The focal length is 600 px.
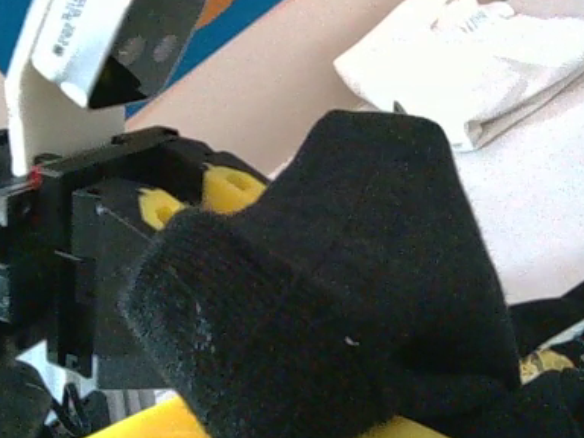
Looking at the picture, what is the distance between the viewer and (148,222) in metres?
0.161

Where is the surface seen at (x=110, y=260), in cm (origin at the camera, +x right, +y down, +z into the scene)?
(-5.0, 1.1, 16.3)

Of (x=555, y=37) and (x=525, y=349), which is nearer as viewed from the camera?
(x=525, y=349)

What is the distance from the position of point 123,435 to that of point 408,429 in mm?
34

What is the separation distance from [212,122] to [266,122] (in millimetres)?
67

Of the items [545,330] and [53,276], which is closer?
[53,276]

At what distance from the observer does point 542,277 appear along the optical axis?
15.60 inches

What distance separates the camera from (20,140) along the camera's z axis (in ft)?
0.592

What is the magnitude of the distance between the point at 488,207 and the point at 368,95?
21.0 centimetres

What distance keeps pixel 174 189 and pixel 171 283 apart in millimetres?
149

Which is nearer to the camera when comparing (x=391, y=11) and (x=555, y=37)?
(x=555, y=37)

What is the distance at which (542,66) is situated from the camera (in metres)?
0.491

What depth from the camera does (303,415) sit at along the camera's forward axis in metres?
0.066

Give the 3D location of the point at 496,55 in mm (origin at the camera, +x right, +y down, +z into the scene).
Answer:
(171, -137, 499)

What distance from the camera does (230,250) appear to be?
0.234ft

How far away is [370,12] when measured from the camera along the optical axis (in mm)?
705

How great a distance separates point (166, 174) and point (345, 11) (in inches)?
21.37

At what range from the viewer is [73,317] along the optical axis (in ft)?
0.613

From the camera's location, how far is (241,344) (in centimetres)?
6.6

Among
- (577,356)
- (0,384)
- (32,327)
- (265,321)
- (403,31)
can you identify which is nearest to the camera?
(265,321)

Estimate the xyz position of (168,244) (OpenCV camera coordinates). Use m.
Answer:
(-0.015, 0.003, 0.071)

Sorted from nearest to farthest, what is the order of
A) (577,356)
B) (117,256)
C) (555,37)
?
(117,256)
(577,356)
(555,37)

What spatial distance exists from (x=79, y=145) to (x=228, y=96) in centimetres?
50.3
